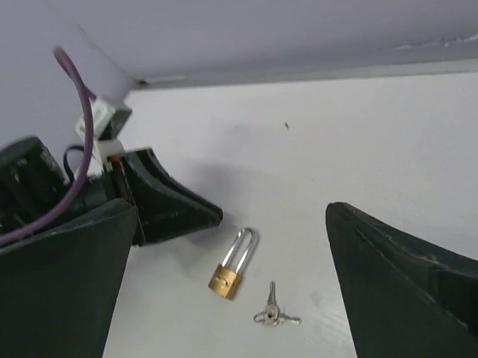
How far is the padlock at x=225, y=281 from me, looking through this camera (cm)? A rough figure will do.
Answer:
33
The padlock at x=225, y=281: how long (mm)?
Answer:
74
